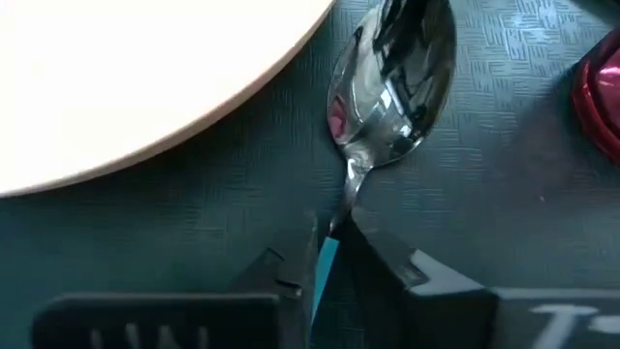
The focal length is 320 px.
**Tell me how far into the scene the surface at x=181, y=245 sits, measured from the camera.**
10.8 cm.

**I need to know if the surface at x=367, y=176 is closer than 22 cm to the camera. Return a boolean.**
True

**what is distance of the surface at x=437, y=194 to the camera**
11.2 cm.

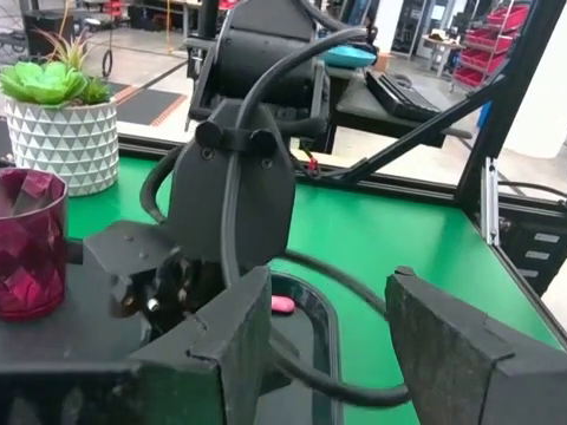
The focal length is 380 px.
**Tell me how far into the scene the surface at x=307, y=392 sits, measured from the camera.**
34.1 cm.

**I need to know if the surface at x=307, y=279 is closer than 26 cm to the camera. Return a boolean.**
False

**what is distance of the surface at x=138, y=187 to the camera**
65.8 cm.

